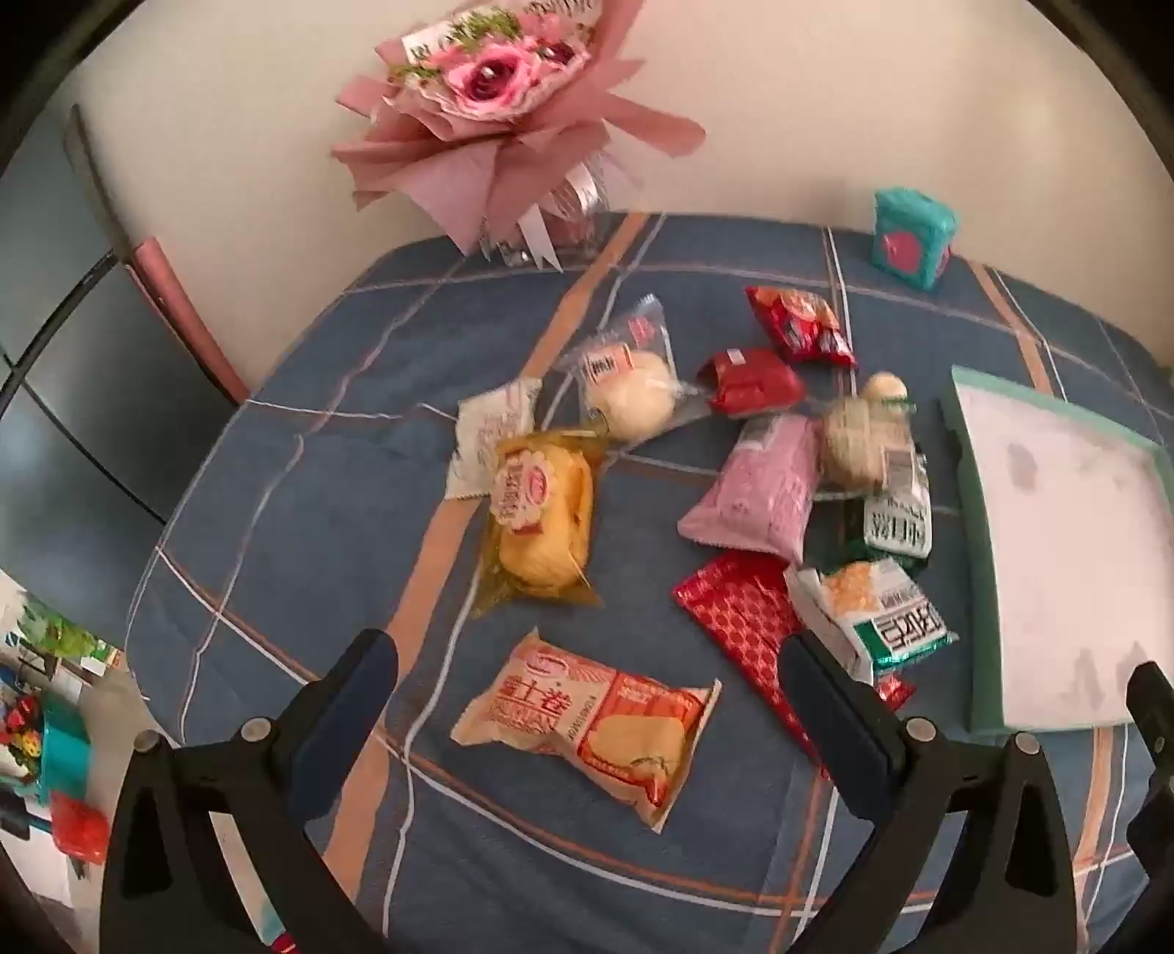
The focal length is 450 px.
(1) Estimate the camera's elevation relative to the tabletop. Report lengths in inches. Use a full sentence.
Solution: The lens's height over the tabletop is 8 inches.
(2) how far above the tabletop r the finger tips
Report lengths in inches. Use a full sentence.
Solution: The tool tip's height over the tabletop is 3 inches.
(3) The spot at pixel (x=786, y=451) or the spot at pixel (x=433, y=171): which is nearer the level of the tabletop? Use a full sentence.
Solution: The one that's lower is the spot at pixel (x=786, y=451).
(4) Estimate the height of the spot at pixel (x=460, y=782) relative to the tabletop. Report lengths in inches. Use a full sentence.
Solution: The spot at pixel (x=460, y=782) is 0 inches above the tabletop.
